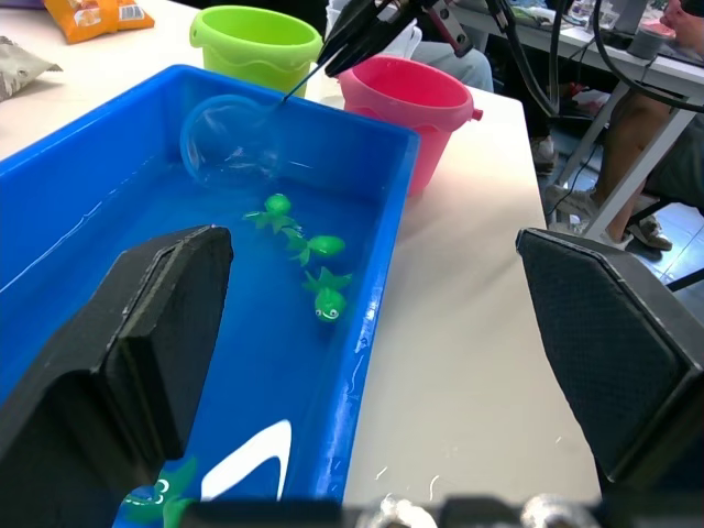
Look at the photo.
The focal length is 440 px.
Q1. How far away does point column 294, row 334 sit from the point where this was shot?
A1. 23.2 cm

Q2. How far away does point column 274, row 371 sit from the point where this was shot?
A2. 21.4 cm

Q3. How far away does point column 635, row 481 sit from the point where this was shot?
A3. 6.5 cm

